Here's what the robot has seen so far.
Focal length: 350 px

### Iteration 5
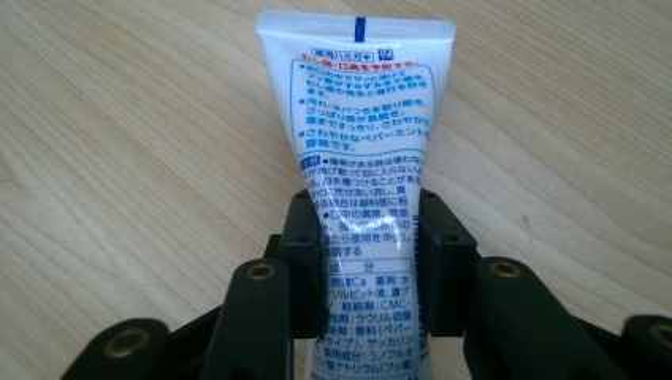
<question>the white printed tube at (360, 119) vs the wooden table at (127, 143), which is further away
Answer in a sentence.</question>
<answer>I think the wooden table.</answer>
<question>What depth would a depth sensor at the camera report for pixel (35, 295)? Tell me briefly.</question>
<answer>Maybe 116 mm.</answer>

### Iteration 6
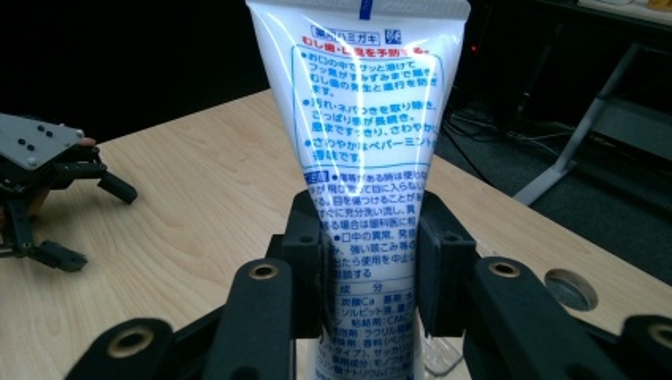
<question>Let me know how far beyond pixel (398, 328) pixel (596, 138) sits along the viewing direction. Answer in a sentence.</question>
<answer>Pixel (596, 138) sits 1749 mm further back.</answer>
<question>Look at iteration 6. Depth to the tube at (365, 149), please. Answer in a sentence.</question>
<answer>That's 83 mm.</answer>
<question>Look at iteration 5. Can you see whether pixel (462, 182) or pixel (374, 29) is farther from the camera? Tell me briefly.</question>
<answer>pixel (462, 182)</answer>

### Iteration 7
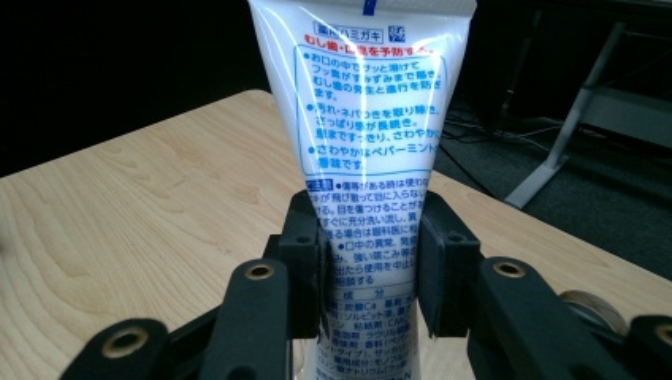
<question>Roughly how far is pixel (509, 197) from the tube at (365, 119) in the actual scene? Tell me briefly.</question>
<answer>Around 1507 mm.</answer>
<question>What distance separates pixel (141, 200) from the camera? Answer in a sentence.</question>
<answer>Its depth is about 371 mm.</answer>

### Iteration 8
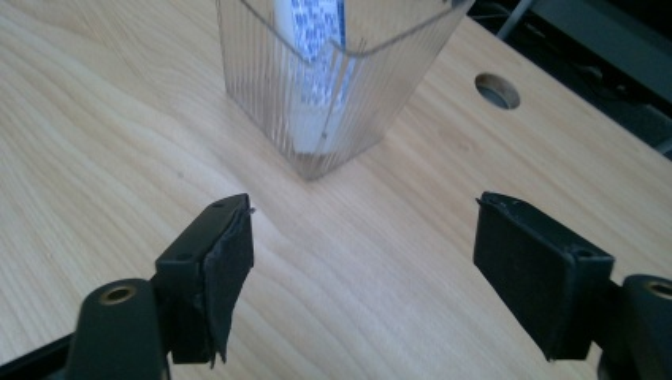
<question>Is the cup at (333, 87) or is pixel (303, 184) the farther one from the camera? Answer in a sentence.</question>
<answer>My answer is pixel (303, 184).</answer>
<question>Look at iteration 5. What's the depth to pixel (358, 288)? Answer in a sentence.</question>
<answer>The camera is 79 mm from pixel (358, 288).</answer>
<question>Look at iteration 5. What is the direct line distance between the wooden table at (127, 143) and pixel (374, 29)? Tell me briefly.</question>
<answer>Somewhere around 100 mm.</answer>
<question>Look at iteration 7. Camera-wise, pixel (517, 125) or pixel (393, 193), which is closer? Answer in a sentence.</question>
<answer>Pixel (393, 193) is in front.</answer>
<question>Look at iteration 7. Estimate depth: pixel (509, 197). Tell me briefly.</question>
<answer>Around 1411 mm.</answer>
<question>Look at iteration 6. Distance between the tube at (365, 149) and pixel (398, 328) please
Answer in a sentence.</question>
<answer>I'd say 46 mm.</answer>
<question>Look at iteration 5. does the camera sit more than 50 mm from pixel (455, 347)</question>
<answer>Yes</answer>
